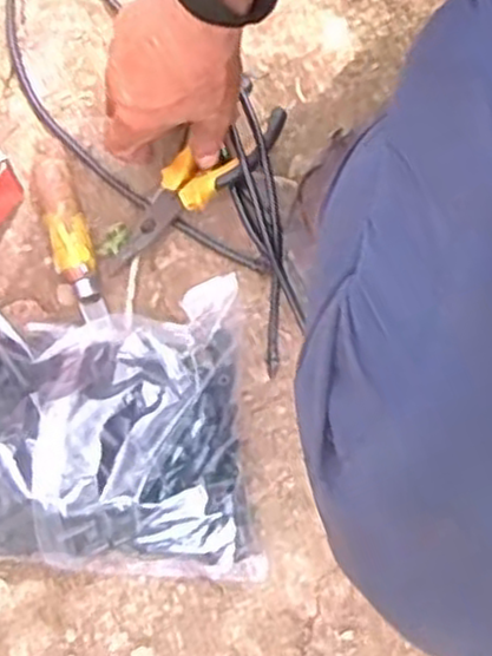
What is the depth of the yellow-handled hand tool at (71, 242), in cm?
57.3
